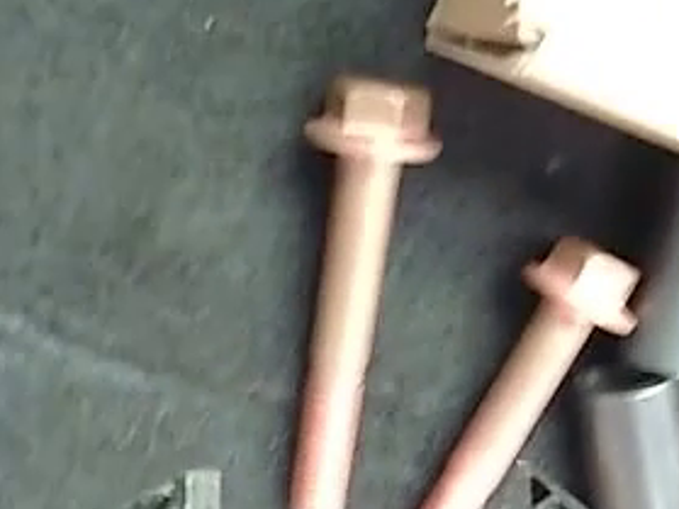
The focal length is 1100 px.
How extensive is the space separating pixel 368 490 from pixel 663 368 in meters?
0.049

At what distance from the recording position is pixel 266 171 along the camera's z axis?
0.162m

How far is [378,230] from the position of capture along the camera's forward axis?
16.3 cm

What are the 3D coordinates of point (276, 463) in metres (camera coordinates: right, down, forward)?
(-0.010, 0.033, 0.171)

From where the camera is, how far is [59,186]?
0.156 metres

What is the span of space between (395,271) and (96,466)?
0.179ft

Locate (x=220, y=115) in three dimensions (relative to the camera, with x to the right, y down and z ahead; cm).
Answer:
(-1.7, -2.0, 15.9)

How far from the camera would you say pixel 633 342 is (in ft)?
0.557

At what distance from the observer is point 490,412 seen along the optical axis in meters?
0.173

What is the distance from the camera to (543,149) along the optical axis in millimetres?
171

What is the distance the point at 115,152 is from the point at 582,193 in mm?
71

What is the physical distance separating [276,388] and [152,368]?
0.019 m

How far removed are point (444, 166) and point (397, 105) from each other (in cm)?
1.6

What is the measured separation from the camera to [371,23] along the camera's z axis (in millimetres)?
162

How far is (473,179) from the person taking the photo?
169 millimetres

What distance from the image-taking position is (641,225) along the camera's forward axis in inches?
6.94

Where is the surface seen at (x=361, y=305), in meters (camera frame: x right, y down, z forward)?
(0.003, 0.008, 0.165)
